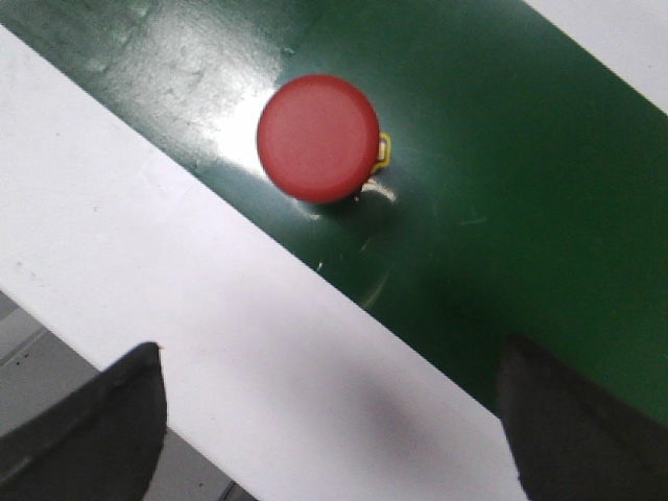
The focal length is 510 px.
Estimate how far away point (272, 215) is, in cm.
23.1
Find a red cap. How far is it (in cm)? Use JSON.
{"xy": [318, 129], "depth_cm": 15.8}
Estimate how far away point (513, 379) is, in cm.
11.0
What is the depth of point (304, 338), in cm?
29.7
